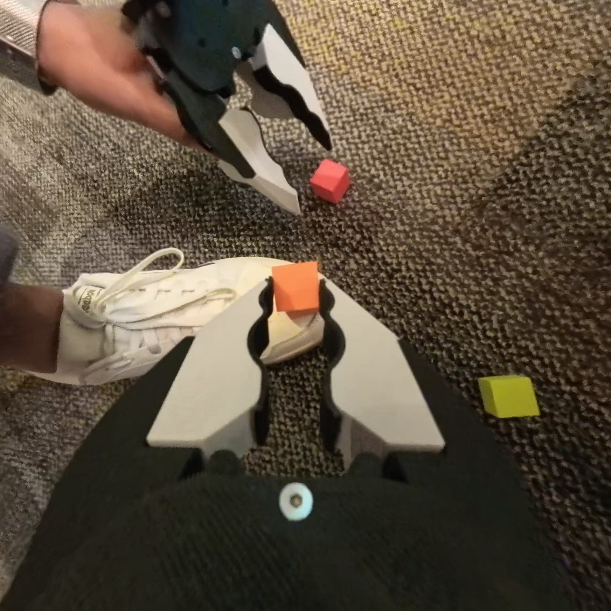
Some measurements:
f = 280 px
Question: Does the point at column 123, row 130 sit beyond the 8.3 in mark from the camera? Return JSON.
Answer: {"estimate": true}

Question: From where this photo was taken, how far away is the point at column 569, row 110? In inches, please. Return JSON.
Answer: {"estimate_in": 9.6}

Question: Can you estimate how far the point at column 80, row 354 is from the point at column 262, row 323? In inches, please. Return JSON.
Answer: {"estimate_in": 6.6}

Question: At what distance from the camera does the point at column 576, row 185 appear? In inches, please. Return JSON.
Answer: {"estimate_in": 9.3}

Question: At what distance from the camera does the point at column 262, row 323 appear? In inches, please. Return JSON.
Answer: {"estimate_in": 4.0}

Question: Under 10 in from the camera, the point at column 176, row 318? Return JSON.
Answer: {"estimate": true}

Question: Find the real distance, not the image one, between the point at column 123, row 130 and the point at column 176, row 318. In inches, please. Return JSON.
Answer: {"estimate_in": 12.3}

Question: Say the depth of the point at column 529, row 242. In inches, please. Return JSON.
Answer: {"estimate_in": 9.4}

